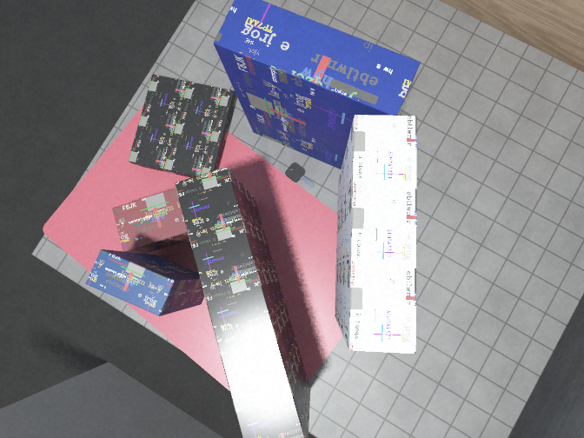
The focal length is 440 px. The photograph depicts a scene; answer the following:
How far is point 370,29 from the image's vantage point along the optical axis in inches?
27.08

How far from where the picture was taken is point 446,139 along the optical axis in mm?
661

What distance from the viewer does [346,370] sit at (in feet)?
2.07

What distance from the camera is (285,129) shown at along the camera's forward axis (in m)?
0.59

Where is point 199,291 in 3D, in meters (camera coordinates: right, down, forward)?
(-0.127, 0.099, 0.609)

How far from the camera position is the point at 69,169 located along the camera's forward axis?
4.603 feet

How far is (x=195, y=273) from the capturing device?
0.63 m

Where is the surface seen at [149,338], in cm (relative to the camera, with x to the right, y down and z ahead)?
(-42.5, 35.7, 132.7)

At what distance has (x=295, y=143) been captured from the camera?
633 millimetres

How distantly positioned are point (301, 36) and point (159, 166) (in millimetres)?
333

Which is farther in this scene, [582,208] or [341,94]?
[582,208]

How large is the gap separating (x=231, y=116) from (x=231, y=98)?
0.03 meters

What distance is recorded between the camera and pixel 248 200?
22.46 inches

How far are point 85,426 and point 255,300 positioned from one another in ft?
2.53

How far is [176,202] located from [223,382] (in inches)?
10.45

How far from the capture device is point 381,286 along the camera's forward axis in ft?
1.19

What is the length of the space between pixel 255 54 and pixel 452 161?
0.37 meters

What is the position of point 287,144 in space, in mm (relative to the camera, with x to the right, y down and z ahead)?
(-7, -111, 659)

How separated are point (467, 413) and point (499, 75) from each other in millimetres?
494
